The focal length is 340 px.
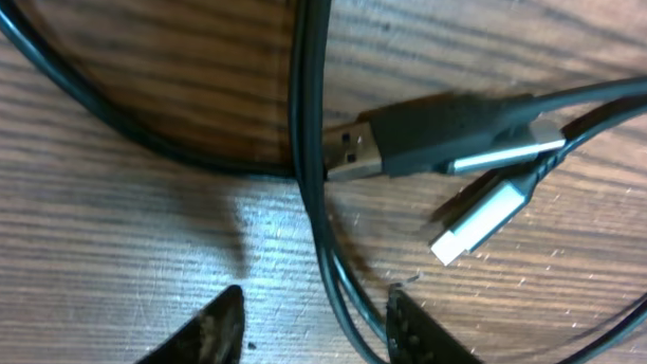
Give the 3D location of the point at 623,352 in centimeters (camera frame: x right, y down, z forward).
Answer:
(13.4, 7.7, 15.4)

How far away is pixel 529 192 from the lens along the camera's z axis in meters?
0.095

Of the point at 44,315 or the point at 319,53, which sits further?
the point at 44,315

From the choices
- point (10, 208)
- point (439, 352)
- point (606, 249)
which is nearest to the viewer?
point (439, 352)

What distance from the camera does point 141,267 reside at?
0.316 feet

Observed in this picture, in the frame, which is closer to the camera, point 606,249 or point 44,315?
point 44,315

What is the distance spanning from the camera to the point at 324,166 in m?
0.086

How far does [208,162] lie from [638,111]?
116mm

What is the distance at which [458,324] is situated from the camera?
128 millimetres

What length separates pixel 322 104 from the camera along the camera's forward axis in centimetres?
8.0

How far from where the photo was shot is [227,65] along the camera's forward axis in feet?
0.248

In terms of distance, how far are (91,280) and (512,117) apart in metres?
0.122

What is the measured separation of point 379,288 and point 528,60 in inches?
3.08

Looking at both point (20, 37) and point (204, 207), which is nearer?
point (20, 37)

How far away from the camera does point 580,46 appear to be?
3.39 inches

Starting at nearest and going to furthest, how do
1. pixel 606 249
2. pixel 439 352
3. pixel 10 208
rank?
pixel 439 352, pixel 10 208, pixel 606 249

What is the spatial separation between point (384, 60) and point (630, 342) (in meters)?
0.171

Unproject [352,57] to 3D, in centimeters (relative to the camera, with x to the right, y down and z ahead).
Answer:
(0.7, -2.9, 7.9)

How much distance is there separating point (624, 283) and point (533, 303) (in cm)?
3.7

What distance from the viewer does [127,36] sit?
0.070 m

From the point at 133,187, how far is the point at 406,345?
0.245 feet

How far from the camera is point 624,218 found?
0.380 feet

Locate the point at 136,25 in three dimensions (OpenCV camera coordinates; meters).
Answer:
(-0.038, -0.032, 0.070)
